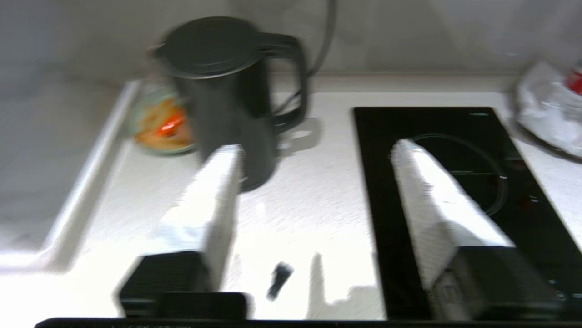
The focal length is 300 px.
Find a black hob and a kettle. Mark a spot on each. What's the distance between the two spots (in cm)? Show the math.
Black hob: pixel (459, 132), depth ≈ 60.0 cm
Kettle: pixel (211, 55), depth ≈ 35.5 cm
Difference across the image ≈ 44.4 cm
Depth difference = 60.0 − 35.5 = 24.5 cm
Straight-line distance = √(difference across the image² + depth difference²) = √(44.4² + 24.5²) = 50.7 cm
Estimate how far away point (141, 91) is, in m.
0.659
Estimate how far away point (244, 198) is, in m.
0.516
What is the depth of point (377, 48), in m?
0.617
